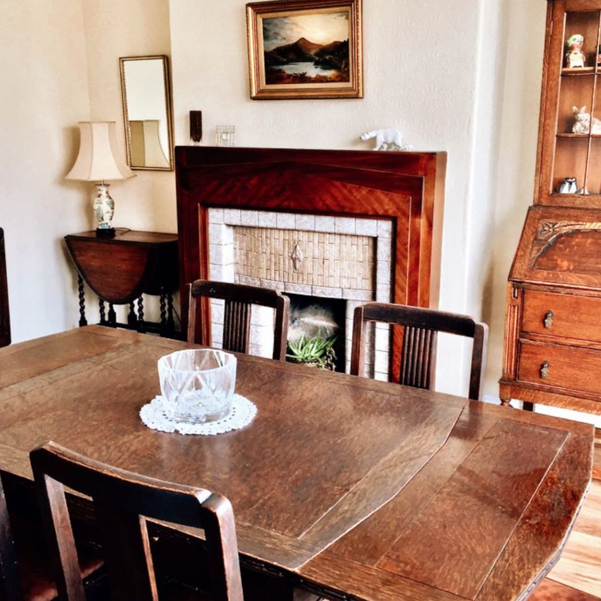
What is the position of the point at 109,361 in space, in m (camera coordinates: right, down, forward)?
(-0.57, 0.18, 2.04)

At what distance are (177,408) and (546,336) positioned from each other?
1856 millimetres

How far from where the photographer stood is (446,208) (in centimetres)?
319

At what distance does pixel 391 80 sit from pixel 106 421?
7.37 ft

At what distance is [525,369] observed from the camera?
295 cm

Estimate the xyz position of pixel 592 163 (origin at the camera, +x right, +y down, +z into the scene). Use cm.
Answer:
(132, -62, 310)

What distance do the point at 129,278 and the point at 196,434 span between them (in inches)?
101

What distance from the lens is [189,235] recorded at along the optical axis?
12.0 ft

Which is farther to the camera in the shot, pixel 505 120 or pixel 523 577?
pixel 505 120

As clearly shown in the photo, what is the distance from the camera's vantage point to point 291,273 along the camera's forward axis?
11.4ft

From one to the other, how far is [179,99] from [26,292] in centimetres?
152

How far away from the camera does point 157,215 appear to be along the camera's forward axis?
429 centimetres

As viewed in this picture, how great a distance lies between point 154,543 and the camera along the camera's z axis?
1.27 metres

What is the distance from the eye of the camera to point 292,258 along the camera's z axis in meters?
3.46

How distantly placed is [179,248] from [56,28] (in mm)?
1643

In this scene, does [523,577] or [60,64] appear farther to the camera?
[60,64]

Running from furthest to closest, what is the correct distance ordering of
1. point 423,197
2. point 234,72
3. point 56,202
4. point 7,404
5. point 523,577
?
point 56,202
point 234,72
point 423,197
point 7,404
point 523,577

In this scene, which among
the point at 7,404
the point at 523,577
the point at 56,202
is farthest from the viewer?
the point at 56,202

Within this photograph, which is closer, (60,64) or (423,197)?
(423,197)

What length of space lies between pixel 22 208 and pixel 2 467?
302 cm

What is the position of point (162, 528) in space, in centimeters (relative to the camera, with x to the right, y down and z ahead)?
(-24, 39, 118)

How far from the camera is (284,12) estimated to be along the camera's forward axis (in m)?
3.35

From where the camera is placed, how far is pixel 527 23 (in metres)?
3.28
